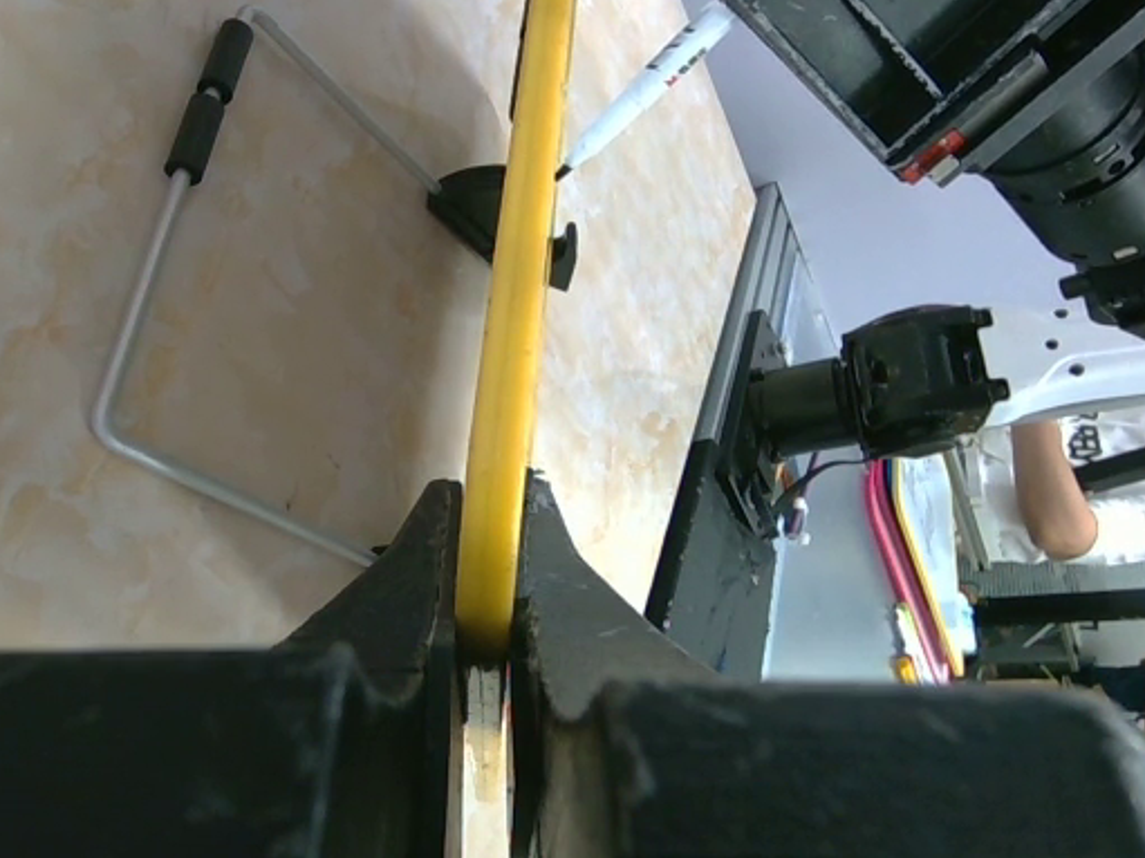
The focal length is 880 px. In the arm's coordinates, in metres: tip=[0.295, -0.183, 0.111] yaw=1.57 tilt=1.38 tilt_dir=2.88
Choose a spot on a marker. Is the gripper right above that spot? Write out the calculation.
Marker: pixel (693, 39)
Spot straight below the gripper: (149, 564)
Gap right in the image ~ 0.087 m
Gap up in the image ~ 0.159 m
Image right, in the arm's axes = (cos(yaw), sin(yaw)) = (cos(1.57), sin(1.57)) = (0.001, 1.000)
Image up, in the arm's axes = (-sin(yaw), cos(yaw)) = (-1.000, 0.001)
Move = gap right * image right + gap up * image up = 0.087 * (0.001, 1.000) + 0.159 * (-1.000, 0.001) = (-0.159, 0.087) m
New position = tip + move = (0.295, -0.183) + (-0.159, 0.087) = (0.136, -0.096) m
Distance to move = sqrt((-0.159)**2 + 0.087**2) = 0.181 m
Lined up (within 0.02 m)? 0.181 >= 0.02, so no
